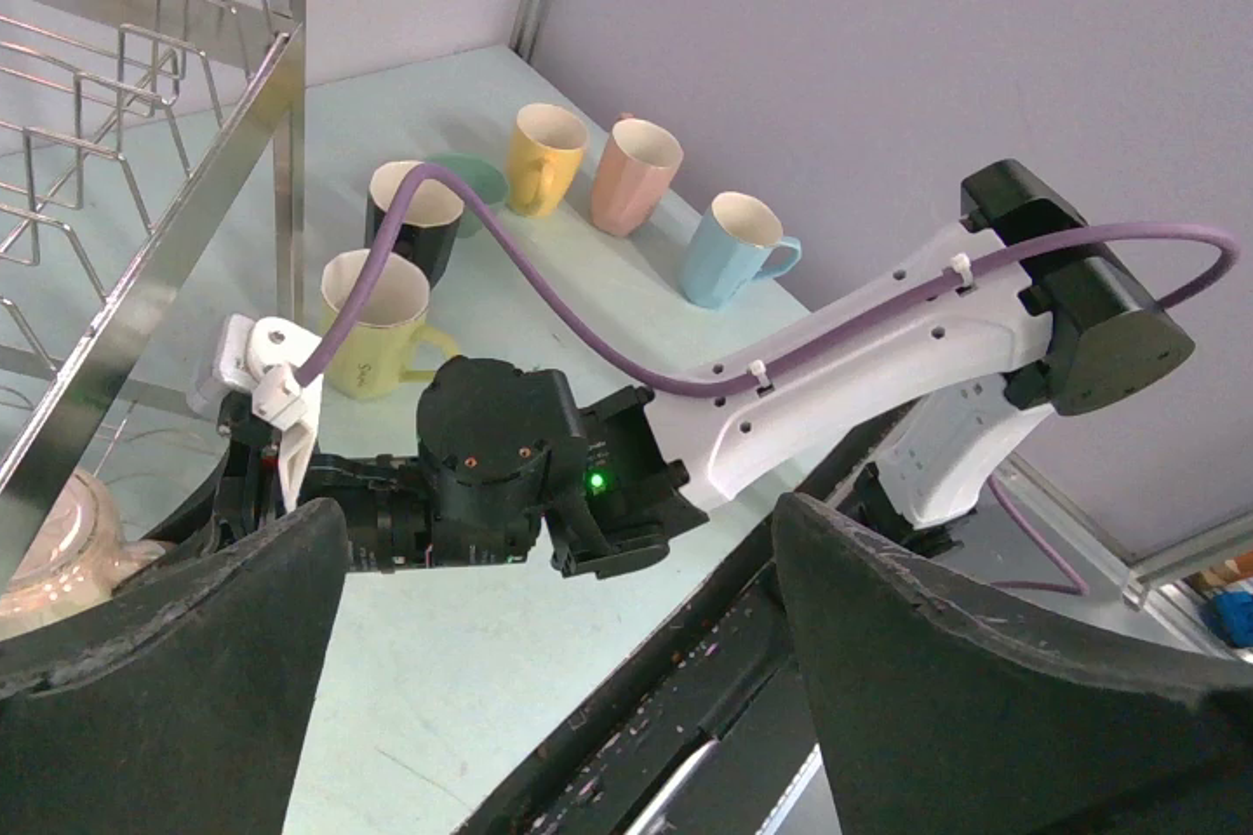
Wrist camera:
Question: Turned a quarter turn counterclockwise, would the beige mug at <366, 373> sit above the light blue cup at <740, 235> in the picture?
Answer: No

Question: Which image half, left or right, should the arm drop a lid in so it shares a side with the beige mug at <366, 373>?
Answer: Left

